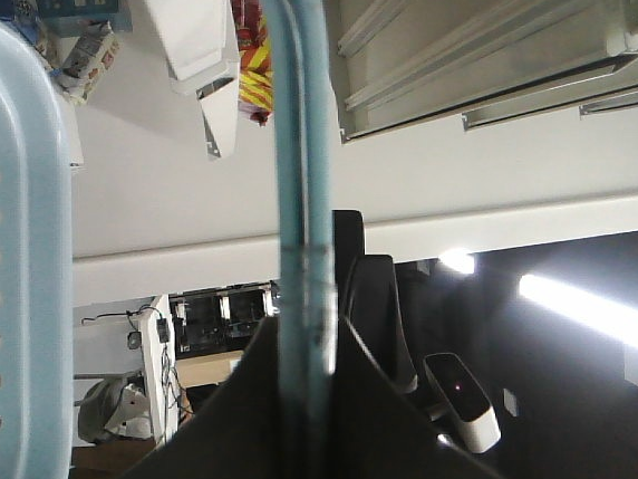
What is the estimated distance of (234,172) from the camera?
1.302m

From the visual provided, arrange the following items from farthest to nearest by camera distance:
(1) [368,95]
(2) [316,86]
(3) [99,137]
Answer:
(3) [99,137] > (1) [368,95] > (2) [316,86]

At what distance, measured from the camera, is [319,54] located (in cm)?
8.6

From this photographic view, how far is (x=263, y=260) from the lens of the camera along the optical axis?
137.8cm

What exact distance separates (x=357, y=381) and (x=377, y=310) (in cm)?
22.6

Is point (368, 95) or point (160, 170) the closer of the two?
point (368, 95)

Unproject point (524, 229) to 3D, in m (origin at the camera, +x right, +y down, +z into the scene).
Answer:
(0.563, -0.028, 1.524)

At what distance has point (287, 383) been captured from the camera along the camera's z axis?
0.285 ft

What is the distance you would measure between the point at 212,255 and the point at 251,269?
102 millimetres

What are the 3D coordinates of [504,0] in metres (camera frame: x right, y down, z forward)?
(0.168, -0.217, 0.495)

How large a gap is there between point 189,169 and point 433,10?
2.434 feet

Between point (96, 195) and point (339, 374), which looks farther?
point (96, 195)

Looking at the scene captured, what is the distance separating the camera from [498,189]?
58.27 inches

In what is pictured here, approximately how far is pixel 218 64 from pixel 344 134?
2.982 feet

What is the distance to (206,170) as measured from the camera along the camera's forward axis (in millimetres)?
1286

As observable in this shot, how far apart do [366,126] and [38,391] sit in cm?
93.8

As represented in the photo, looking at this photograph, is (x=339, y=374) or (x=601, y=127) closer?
(x=339, y=374)

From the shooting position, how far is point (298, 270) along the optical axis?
0.090 m

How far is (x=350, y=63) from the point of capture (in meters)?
1.149

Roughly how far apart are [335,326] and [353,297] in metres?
0.212

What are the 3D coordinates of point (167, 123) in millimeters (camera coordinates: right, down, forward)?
(-344, -264, 1235)

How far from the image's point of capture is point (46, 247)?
24.0 cm

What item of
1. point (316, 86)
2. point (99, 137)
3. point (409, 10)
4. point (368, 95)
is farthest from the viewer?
point (99, 137)
